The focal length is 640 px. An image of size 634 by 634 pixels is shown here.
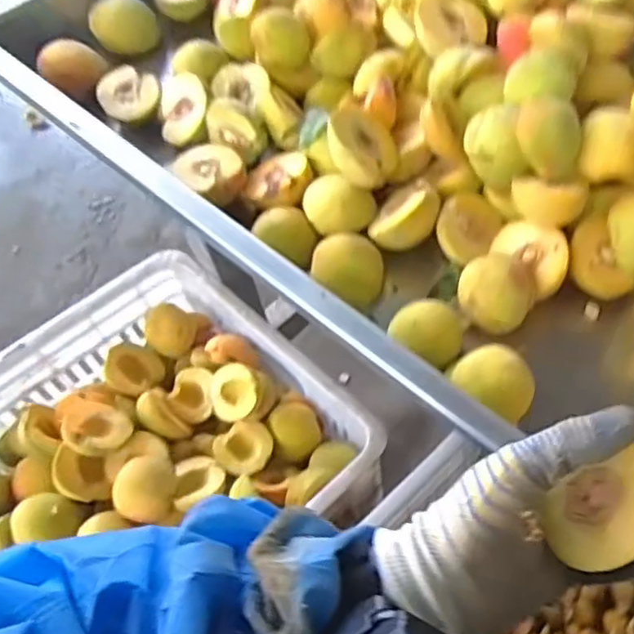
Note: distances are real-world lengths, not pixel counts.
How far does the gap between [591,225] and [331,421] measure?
32.4 cm

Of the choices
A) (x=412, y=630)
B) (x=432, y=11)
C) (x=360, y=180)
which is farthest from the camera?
(x=432, y=11)

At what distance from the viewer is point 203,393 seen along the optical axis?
0.700 metres

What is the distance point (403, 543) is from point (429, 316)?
0.775ft

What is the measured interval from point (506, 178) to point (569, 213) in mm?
58

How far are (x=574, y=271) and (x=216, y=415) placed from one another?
390mm

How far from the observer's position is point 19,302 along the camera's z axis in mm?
1133

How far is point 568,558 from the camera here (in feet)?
0.873

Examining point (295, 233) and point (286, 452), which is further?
point (286, 452)

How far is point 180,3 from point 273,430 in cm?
45.2

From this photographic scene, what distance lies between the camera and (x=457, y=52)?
0.574 metres

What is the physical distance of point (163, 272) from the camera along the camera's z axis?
775 millimetres

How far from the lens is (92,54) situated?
0.738 metres

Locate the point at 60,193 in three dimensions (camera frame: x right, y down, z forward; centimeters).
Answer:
(-42.0, -19.2, 125.4)

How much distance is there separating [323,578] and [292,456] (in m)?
0.401

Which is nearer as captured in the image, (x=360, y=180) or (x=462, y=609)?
(x=462, y=609)

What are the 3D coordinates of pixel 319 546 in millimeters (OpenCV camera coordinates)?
(1, 105, 281)

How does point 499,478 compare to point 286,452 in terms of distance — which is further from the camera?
point 286,452

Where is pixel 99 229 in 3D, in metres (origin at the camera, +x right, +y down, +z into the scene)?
(-0.343, -0.128, 1.186)

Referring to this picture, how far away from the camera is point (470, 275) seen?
0.500 meters

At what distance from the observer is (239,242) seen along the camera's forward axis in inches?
20.78

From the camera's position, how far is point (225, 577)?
0.287m

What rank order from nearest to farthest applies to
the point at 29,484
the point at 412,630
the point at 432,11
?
the point at 412,630 < the point at 432,11 < the point at 29,484
